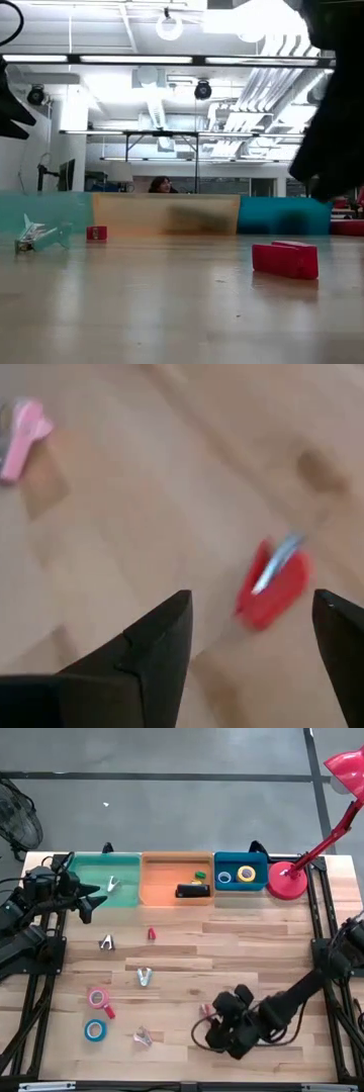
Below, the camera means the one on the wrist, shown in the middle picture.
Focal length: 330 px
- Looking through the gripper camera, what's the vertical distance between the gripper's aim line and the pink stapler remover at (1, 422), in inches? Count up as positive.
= +2.2
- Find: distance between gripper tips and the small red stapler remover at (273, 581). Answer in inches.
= 1.4
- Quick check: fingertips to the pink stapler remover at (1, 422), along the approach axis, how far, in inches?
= 5.0
